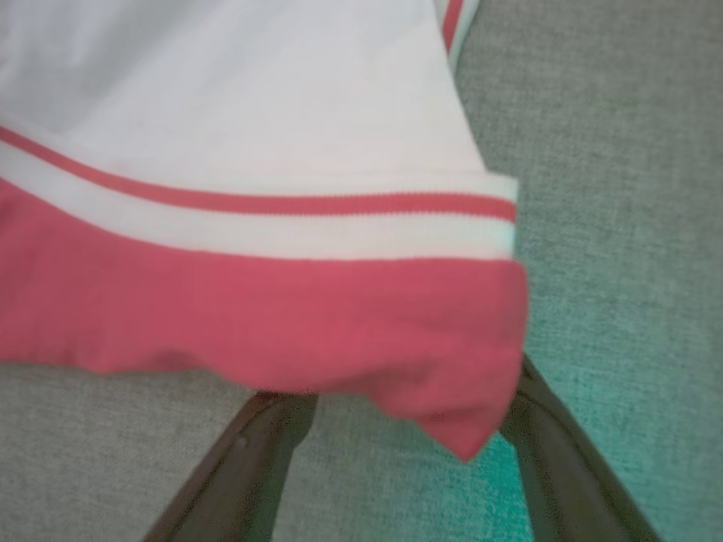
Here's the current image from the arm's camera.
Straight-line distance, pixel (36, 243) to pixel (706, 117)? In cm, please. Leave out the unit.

18.4

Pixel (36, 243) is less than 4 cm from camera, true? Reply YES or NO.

NO.

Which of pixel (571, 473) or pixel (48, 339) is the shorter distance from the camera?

pixel (571, 473)

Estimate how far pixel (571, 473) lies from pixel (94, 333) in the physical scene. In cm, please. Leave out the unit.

11.7

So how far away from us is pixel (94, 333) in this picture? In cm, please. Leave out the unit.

10.3

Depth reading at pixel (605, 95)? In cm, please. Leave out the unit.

9.7

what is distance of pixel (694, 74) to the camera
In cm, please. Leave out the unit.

9.3

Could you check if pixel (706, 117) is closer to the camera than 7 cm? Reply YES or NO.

NO.

